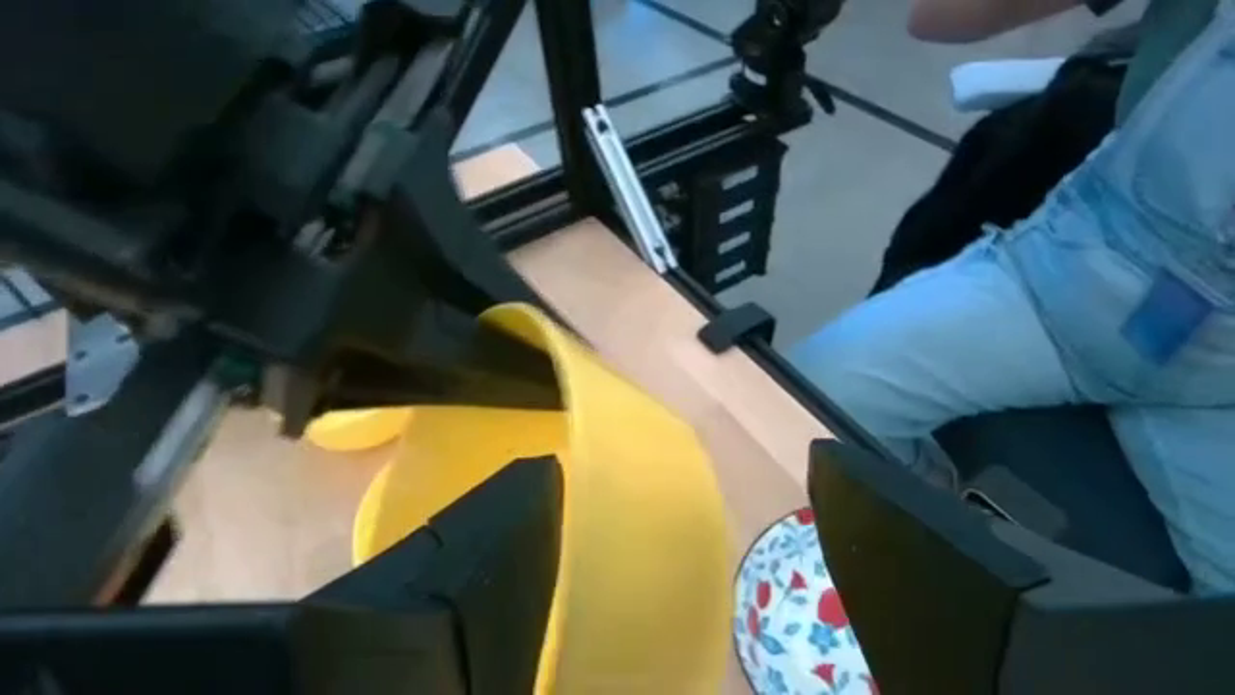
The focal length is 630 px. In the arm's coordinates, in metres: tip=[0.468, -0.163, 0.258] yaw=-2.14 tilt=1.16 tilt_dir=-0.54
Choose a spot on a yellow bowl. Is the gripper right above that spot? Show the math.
Yellow bowl: pixel (577, 481)
Spot straight below the gripper: (682, 527)
Error right in the image: about -0.018 m
Error up in the image: about -0.001 m
Image right, in the arm's axes = (cos(yaw), sin(yaw)) = (cos(-2.14), sin(-2.14)) = (-0.539, -0.842)
Image up, in the arm's axes = (-sin(yaw), cos(yaw)) = (0.842, -0.539)
Move = error right * image right + error up * image up = -0.018 * (-0.539, -0.842) + (-0.001) * (0.842, -0.539) = (0.009, 0.016) m
Target = tip + move = (0.468, -0.163) + (0.009, 0.016) = (0.477, -0.147) m
Length of the move = sqrt(0.009^2 + 0.016^2) = 0.018 m
Lined up (within 0.02 m)? 0.018 < 0.02, so yes
